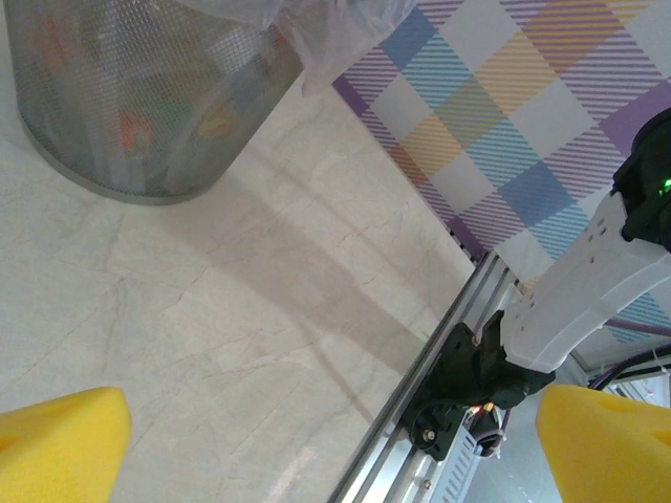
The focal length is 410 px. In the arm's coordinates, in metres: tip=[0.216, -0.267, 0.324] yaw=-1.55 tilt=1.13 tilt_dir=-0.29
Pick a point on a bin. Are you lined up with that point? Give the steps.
Bin: pixel (136, 95)
Going straight down, the gripper lands at: (110, 490)
Error right in the picture ≈ -0.069 m (as if seen from straight overhead; perspective puts the point's pixel right of the landing spot)
Error up in the picture ≈ 0.238 m
Picture right, in the arm's axes = (cos(yaw), sin(yaw)) = (cos(-1.55), sin(-1.55)) = (0.021, -1.000)
Picture up, in the arm's axes = (-sin(yaw), cos(yaw)) = (1.000, 0.021)
Move = error right × picture right + error up × picture up = -0.069 × (0.021, -1.000) + 0.238 × (1.000, 0.021) = (0.237, 0.074) m
New position = tip + move = (0.216, -0.267) + (0.237, 0.074) = (0.453, -0.193) m
Distance to move = √(0.237² + 0.074²) = 0.248 m
Lined up (within 0.02 m)? 0.248 ≥ 0.02, so no
